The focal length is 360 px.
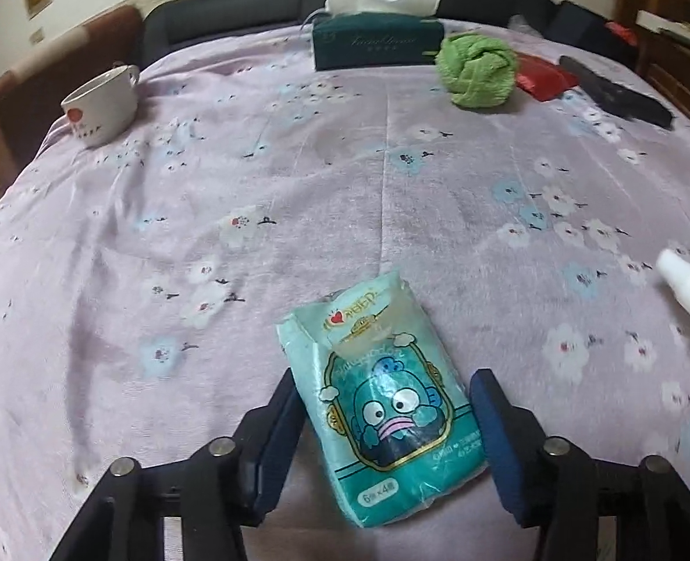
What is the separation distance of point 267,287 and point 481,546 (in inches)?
5.28

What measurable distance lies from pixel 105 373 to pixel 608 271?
25.0 centimetres

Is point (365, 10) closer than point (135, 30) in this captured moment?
Yes

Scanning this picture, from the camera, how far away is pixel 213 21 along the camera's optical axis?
1.134 meters

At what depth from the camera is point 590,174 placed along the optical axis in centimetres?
20.0

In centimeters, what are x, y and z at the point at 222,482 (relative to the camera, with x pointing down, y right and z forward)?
(4.4, -2.9, 6.8)

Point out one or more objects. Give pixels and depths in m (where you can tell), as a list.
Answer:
- white cup (100, 107)
- green balled cloth (477, 69): 0.236 m
- teal tissue pack (386, 403): 0.103 m
- red pouch (546, 80): 0.285 m
- floral lilac cloth (333, 176): 0.208 m
- dark green tissue box (377, 39): 0.314 m

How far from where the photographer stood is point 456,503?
96 mm

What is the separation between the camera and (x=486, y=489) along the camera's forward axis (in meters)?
0.097

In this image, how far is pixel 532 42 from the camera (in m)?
0.395

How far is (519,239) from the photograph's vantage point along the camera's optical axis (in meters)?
0.166

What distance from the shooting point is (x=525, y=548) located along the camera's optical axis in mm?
81

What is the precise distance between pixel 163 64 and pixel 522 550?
656 mm

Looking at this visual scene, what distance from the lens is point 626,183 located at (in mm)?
193

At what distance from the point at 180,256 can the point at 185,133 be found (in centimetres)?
16.0

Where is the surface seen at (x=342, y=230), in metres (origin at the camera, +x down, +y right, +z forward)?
(-0.025, -0.001, 0.179)

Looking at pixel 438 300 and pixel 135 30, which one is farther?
pixel 135 30

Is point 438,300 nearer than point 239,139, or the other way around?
point 438,300
